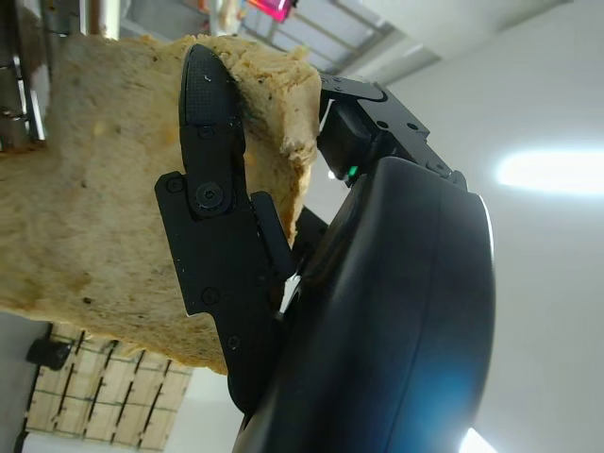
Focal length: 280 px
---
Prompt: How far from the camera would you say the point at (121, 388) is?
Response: ~9.9 ft.

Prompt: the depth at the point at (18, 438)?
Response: ~9.4 ft.

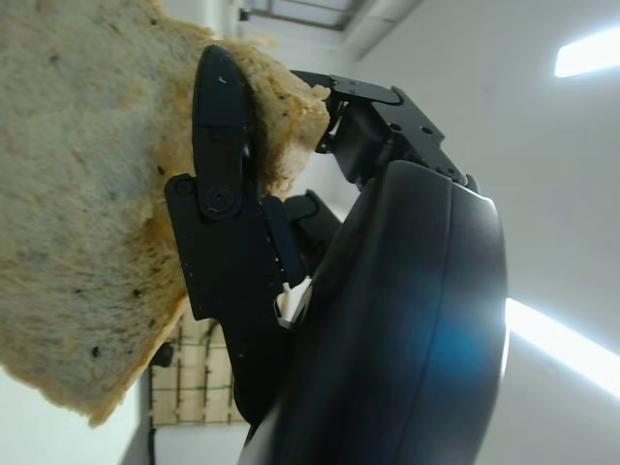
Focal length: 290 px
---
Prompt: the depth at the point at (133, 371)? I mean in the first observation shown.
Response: ~9.8 ft.

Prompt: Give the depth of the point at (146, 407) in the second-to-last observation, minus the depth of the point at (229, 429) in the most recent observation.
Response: -1.9 ft.

